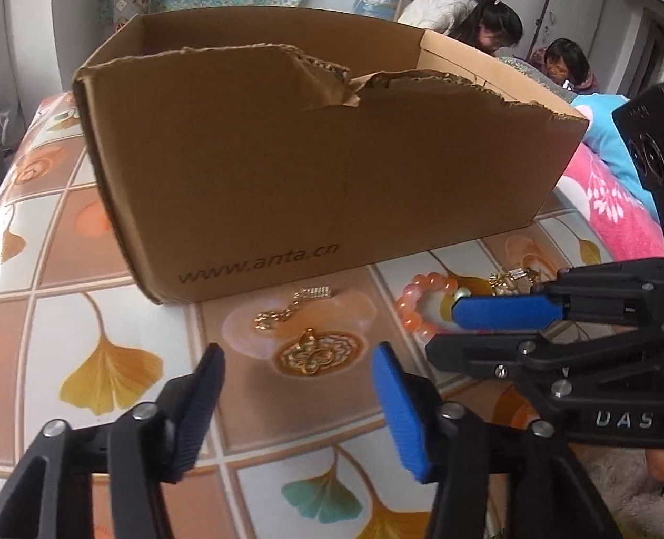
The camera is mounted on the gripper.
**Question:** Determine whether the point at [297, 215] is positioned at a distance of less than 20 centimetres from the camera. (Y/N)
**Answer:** Y

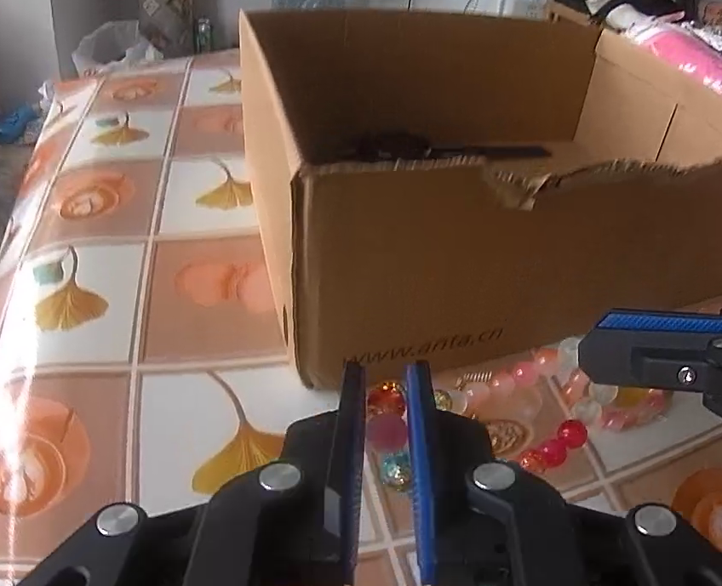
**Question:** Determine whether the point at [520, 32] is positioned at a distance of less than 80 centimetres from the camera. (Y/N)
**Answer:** Y

